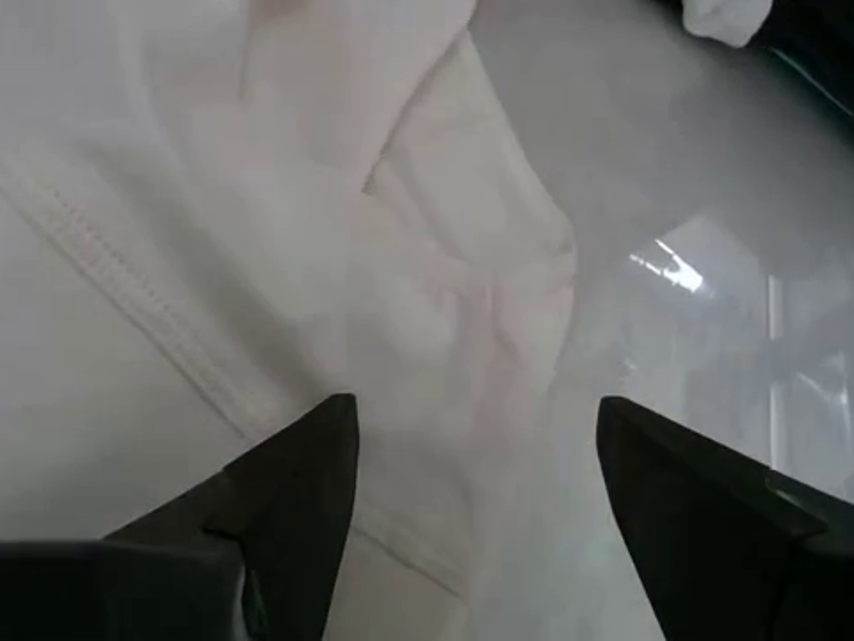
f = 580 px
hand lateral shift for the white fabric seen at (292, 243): left by 4.1 cm
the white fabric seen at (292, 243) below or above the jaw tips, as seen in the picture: above
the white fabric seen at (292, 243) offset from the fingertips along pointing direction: 3.8 cm
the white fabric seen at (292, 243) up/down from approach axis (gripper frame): up by 2.8 cm
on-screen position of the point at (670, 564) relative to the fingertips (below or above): below
